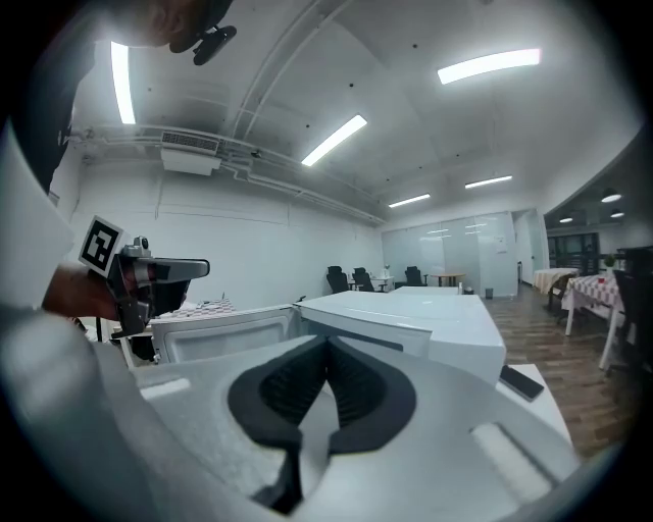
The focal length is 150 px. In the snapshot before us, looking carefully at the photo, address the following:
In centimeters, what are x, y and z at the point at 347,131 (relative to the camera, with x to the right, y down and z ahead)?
(26.2, -170.2, 166.4)

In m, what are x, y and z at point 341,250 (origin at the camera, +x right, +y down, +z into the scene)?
(0.424, -0.313, 4.679)

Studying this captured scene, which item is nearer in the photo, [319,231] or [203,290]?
[203,290]

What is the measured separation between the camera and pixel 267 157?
104.60 inches

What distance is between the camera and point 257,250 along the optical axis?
3.062m

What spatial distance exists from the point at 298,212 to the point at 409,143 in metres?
3.163

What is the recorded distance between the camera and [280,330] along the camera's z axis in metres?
0.396

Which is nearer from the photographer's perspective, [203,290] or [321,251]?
[203,290]

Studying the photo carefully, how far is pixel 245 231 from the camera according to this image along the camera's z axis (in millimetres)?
2907

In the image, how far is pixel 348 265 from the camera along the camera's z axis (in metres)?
4.857

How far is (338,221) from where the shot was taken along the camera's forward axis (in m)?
4.655

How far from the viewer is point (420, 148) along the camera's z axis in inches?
113.92

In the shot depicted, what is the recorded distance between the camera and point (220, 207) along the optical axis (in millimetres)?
2587

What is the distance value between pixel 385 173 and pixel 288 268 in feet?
12.892

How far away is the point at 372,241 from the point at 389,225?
92.7 centimetres

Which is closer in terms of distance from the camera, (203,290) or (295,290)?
(203,290)

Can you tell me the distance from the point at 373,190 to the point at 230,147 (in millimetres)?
4533
